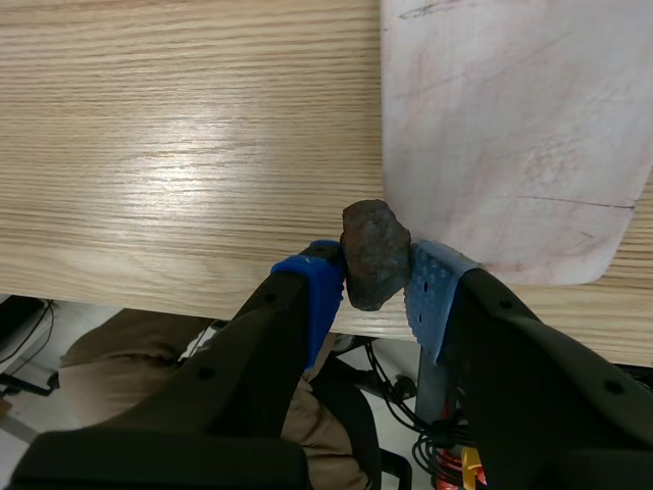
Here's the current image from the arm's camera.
How far is the mineral at (x=374, y=253) from where the picture was taken?
Answer: 12.6 cm
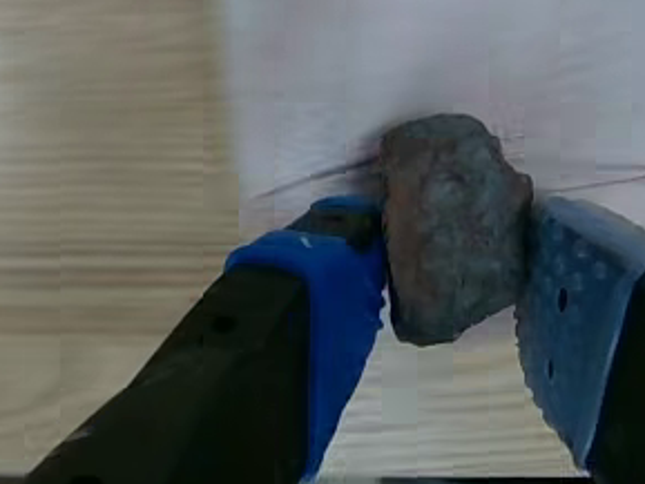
How far is point (x=639, y=206) from where the picture was taken?
Answer: 11.8 cm
